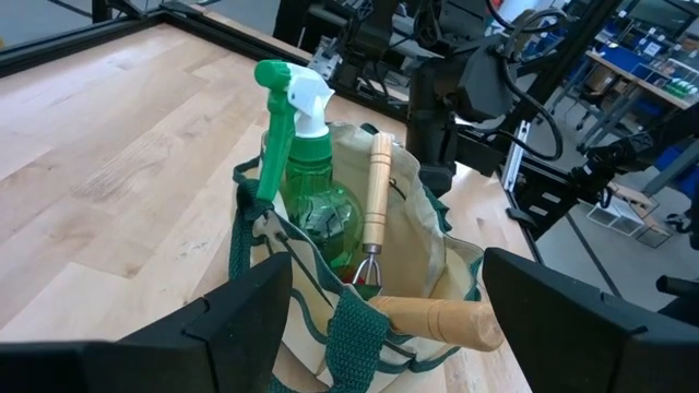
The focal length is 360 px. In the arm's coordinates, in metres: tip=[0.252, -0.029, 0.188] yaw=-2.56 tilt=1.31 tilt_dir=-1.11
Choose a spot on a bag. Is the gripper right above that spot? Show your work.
Bag: pixel (351, 334)
Where the gripper would land: below the picture
Gap right in the picture ≈ 0.012 m
Gap up in the picture ≈ 0.010 m
Picture right, in the arm's axes = (cos(yaw), sin(yaw)) = (cos(-2.56), sin(-2.56)) = (-0.836, -0.549)
Picture up, in the arm's axes = (-sin(yaw), cos(yaw)) = (0.549, -0.836)
Move = gap right × picture right + gap up × picture up = 0.012 × (-0.836, -0.549) + 0.010 × (0.549, -0.836) = (-0.005, -0.015) m
New position = tip + move = (0.252, -0.029) + (-0.005, -0.015) = (0.247, -0.044) m
Distance to move = √((-0.005)² + (-0.015)²) = 0.016 m
Lined up (within 0.02 m)? 0.016 < 0.02, so yes
